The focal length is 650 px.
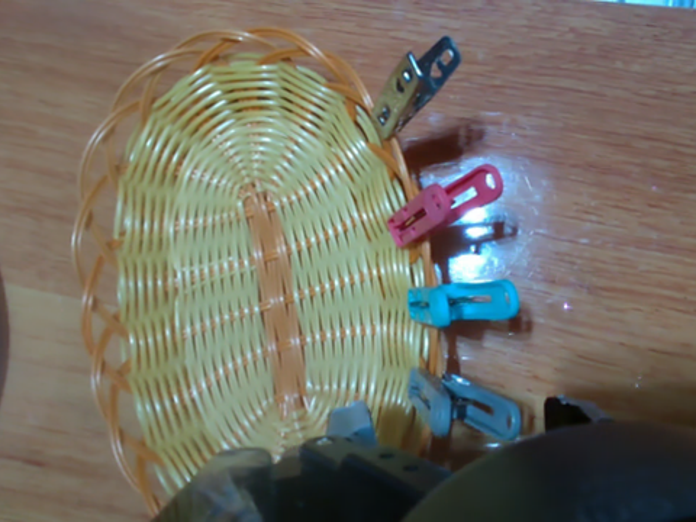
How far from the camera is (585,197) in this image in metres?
0.270

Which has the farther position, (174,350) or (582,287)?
(174,350)

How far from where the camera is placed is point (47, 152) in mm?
332

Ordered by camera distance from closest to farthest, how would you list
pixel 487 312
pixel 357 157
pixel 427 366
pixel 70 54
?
pixel 487 312 < pixel 427 366 < pixel 357 157 < pixel 70 54

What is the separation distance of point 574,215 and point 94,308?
8.00 inches

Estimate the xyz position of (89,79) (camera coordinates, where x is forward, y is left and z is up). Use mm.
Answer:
(329, 129, 91)

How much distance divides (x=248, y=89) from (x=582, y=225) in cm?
15.1

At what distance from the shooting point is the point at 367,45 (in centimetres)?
29.7

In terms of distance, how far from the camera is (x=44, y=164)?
0.332 meters

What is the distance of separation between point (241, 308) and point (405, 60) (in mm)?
134

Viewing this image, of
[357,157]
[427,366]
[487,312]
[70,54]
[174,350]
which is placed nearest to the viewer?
[487,312]

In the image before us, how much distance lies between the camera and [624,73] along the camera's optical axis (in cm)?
27.1

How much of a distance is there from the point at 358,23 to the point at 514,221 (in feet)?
0.373

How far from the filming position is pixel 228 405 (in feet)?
0.939

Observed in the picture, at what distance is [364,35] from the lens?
29.8 centimetres

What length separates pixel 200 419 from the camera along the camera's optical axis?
0.939 ft

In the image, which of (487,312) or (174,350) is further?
(174,350)

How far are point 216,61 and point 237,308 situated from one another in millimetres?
106

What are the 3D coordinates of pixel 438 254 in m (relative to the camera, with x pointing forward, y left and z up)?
(0.282, -0.039, 0.003)

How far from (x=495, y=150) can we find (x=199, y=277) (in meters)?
0.141

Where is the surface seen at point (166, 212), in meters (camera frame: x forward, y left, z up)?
(0.295, 0.082, 0.022)

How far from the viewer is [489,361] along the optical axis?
0.899 feet

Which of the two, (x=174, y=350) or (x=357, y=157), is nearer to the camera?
(x=357, y=157)
